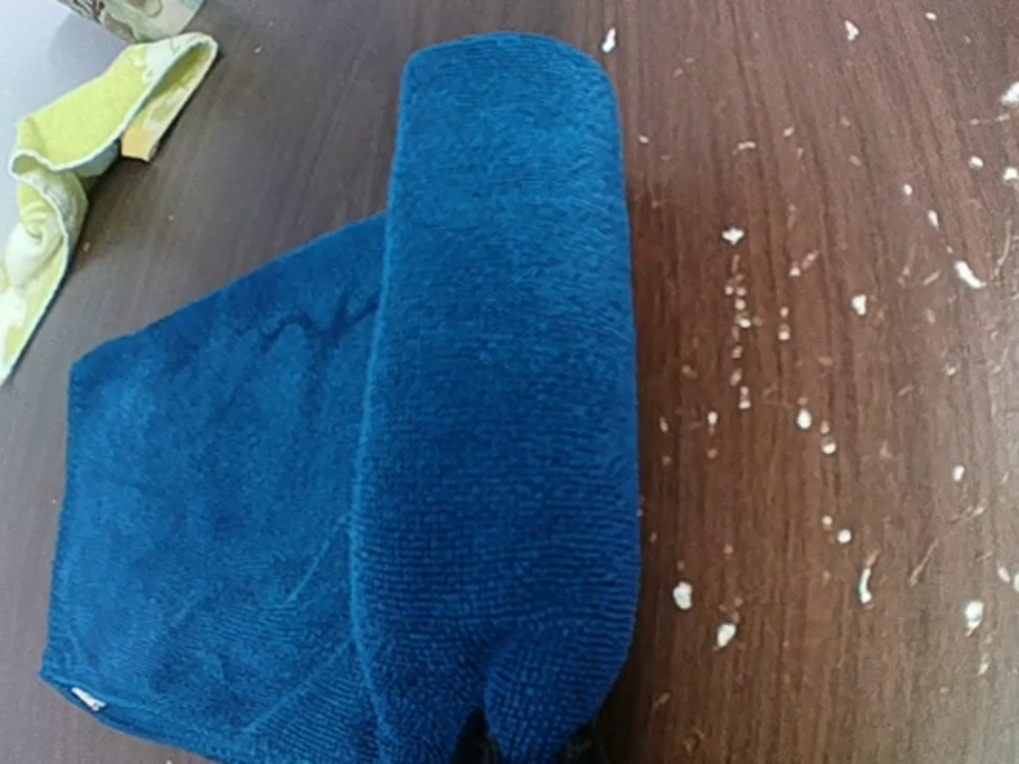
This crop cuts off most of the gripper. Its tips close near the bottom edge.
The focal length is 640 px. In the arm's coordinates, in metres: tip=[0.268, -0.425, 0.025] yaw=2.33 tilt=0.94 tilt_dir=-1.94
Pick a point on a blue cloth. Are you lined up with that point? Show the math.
Blue cloth: at (406, 452)
Where the gripper would land if lowered vertically: (569, 734)
Offset right in the picture ≈ -0.003 m
Offset up in the picture ≈ 0.042 m
Picture right, in the arm's axes = (cos(yaw), sin(yaw)) = (cos(2.33), sin(2.33)) = (-0.688, 0.725)
Picture up, in the arm's axes = (-sin(yaw), cos(yaw)) = (-0.725, -0.688)
Move = offset right × picture right + offset up × picture up = -0.003 × (-0.688, 0.725) + 0.042 × (-0.725, -0.688) = (-0.028, -0.031) m
Goal = tip + move = (0.268, -0.425) + (-0.028, -0.031) = (0.240, -0.456) m
Distance to move = √((-0.028)² + (-0.031)²) = 0.042 m
Lined up (within 0.02 m)? 0.042 ≥ 0.02, so no
